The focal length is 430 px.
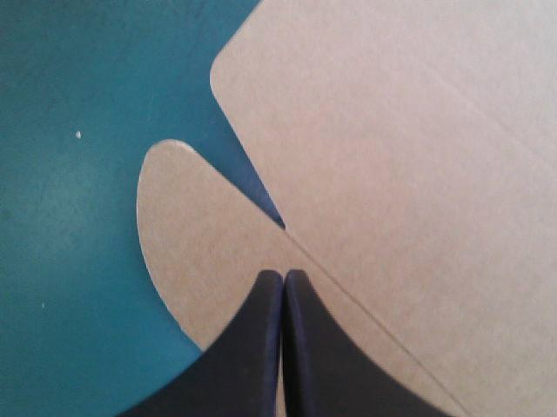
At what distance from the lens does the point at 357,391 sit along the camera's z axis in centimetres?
6.6

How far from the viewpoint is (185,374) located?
7.1 centimetres

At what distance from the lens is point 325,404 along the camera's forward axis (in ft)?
0.20

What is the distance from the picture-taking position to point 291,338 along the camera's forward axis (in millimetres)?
90

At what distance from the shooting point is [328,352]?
0.260 ft

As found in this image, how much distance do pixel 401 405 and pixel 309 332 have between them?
0.088 feet

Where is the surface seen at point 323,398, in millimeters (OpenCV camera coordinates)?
(7, 31, 64)

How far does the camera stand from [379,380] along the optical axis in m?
0.07

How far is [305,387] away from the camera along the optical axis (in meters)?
0.07

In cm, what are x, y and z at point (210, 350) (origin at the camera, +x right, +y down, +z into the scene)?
(-1.2, 3.0, 7.9)

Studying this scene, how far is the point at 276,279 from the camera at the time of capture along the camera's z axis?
0.11m

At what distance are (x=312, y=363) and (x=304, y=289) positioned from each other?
0.03 metres

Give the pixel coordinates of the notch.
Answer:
[280, 222]
